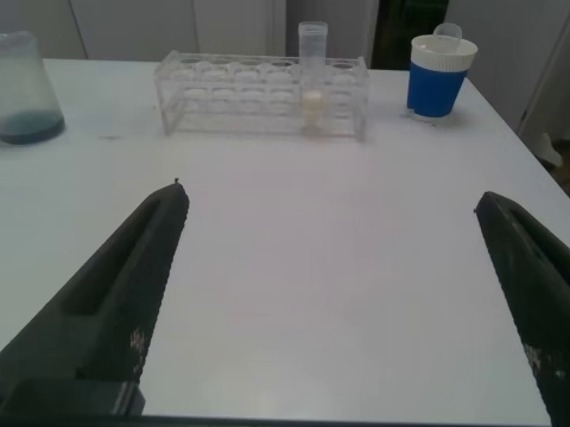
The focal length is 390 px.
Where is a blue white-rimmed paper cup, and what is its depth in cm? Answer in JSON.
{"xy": [441, 64], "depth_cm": 45.0}
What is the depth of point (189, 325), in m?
0.26
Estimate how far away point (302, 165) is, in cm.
41.3
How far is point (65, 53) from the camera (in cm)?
130.9
